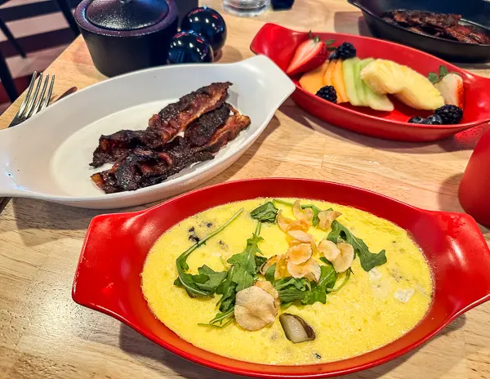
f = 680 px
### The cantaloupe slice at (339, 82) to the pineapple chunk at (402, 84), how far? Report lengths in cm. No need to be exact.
6 centimetres

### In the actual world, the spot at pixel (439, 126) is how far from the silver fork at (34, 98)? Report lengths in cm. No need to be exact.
35 centimetres

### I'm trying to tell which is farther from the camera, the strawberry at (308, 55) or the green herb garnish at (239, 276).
The strawberry

